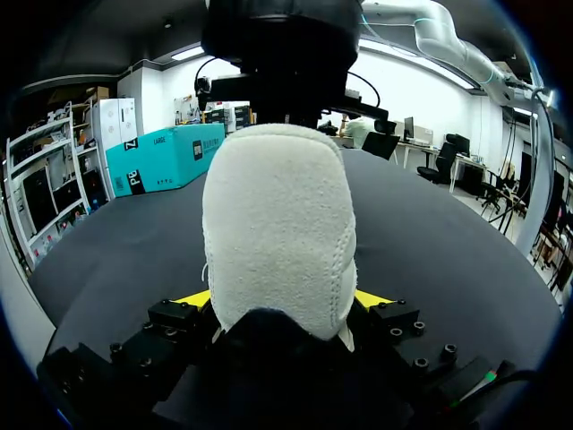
The estimated depth of the spot at (176, 145) from the camera is 37.5 centimetres.
By my estimate, the spot at (218, 209) is 6.2 centimetres from the camera.
The estimated depth of the spot at (391, 244) from the camera is 19.4 centimetres.
Of the spot at (169, 338) and the spot at (207, 116), the one with the larger depth is the spot at (207, 116).
Relative to the camera, the spot at (360, 308) sits at a depth of 7.5 centimetres.
Along the camera's viewing axis, the spot at (218, 84) is 9.8 centimetres out.
The estimated distance from the spot at (169, 338) to the spot at (176, 145) is 44.8 centimetres.
